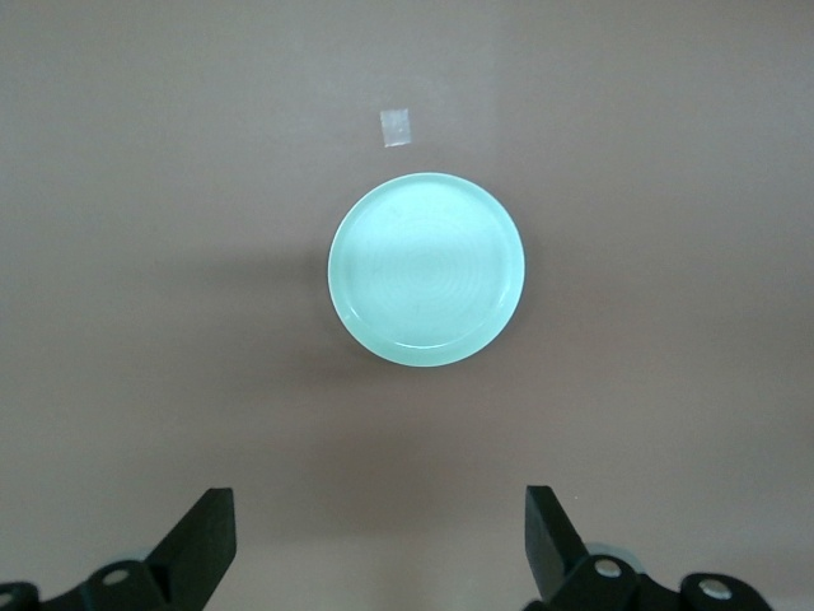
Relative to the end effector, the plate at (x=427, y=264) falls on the right.
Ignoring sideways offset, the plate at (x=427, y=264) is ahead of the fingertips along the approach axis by 0.31 m.
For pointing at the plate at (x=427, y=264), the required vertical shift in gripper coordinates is up.
